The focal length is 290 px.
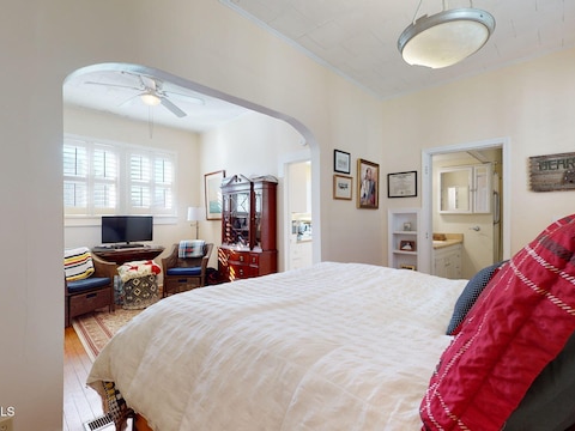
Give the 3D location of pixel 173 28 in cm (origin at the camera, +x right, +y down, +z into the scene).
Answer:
(-76, -126, 201)

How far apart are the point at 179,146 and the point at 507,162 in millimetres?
5255

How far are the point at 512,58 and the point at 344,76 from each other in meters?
1.75

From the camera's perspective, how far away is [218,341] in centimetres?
108

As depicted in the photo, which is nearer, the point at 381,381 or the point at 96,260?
the point at 381,381

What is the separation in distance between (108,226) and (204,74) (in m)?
3.51

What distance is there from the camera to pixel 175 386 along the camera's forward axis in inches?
43.7

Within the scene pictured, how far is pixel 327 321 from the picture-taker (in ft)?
3.78

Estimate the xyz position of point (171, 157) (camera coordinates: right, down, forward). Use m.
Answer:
(-2.15, -1.09, 5.63)

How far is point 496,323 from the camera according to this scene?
1.72 ft

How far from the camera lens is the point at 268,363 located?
0.91 metres

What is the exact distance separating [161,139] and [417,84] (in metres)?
4.40

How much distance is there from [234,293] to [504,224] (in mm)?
3069

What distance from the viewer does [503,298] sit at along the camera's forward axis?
1.79ft

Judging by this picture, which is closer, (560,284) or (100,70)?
(560,284)

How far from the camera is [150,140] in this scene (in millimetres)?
5369

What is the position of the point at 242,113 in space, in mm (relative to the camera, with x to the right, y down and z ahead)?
(-711, -1676, 4812)

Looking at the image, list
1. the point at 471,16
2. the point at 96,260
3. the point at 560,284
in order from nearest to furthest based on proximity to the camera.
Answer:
the point at 560,284 < the point at 471,16 < the point at 96,260

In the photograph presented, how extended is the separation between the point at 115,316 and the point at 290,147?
3128 millimetres

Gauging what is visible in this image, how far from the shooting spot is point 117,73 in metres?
3.49

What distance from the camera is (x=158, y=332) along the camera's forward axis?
1.29 metres

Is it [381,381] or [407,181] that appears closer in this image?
[381,381]

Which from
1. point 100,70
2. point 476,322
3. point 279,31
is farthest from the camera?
point 279,31
